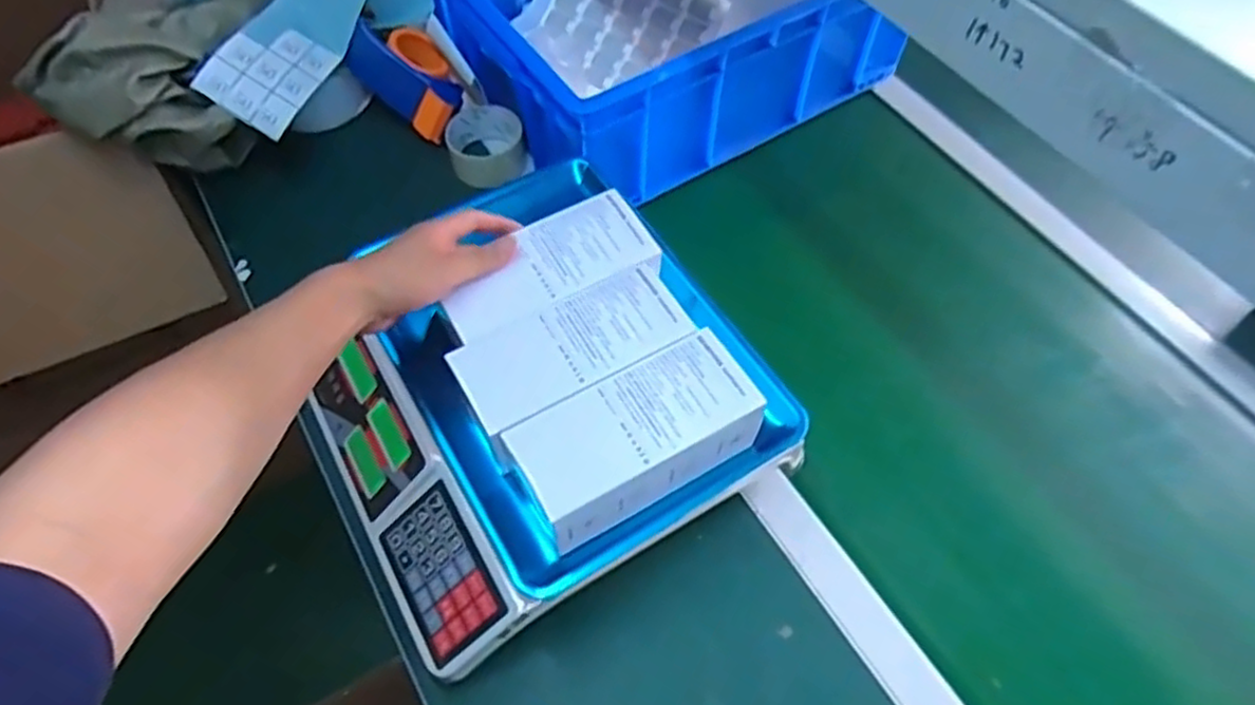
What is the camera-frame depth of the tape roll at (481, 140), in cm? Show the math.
Edges: (487, 104), (487, 188)
Physical span across the view ≈ 9.5 cm
Span in pixels = 188 − 104 = 84 px
Focal length ≈ 740 px
Depth = focal length × physical span / span in pixels = 740 × 9.5 / 84 = 83.7 cm
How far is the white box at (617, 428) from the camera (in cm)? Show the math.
Edges: (534, 495), (752, 381)
Physical span across the view ≈ 16.6 cm
Span in pixels = √((752 − 534)² + (495 − 381)²) = 246 px
Depth = focal length × physical span / span in pixels = 740 × 16.6 / 246 = 49.9 cm
